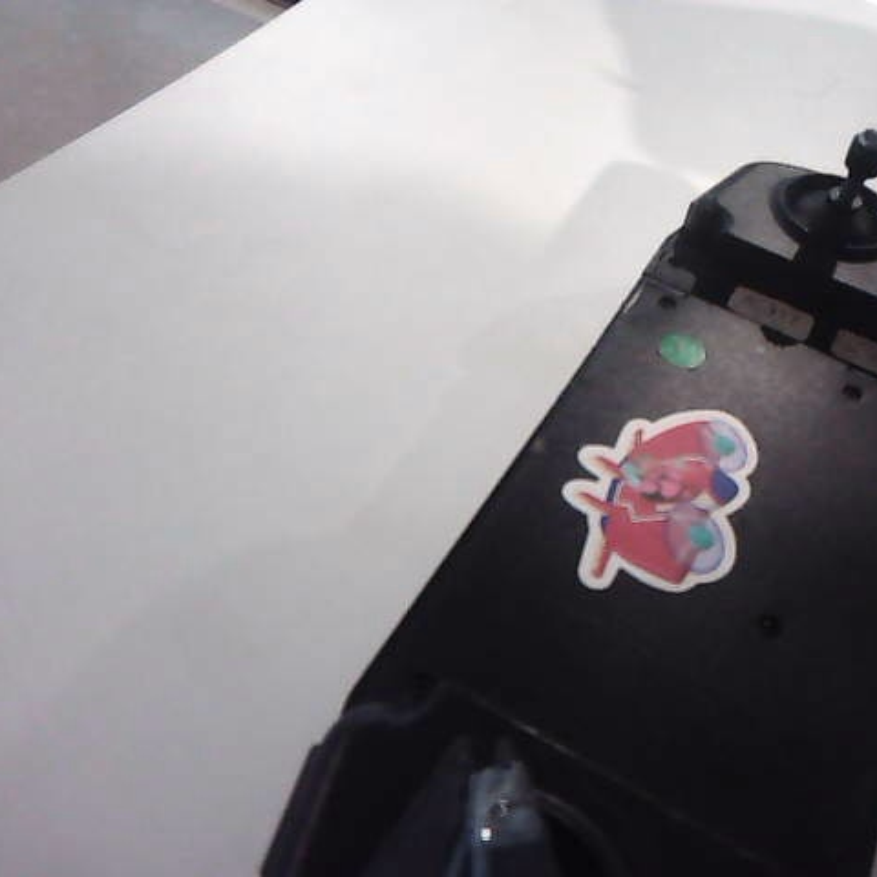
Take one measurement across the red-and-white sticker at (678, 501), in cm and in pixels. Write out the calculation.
Physical size: about 3.5 cm
Edge pixels: (569, 501), (744, 501)
Apparent size = 744 - 569 = 175 px
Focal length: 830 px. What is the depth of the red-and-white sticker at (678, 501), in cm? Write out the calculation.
Depth = focal length * physical size / apparent size = 830 * 3.5 / 175 = 16.6 cm
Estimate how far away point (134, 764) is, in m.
0.14
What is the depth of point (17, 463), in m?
0.17
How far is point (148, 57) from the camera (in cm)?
142.7
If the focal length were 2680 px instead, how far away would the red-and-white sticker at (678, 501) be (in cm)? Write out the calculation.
Depth = focal length * physical size / apparent size = 2680 * 3.5 / 175 = 53.6 cm
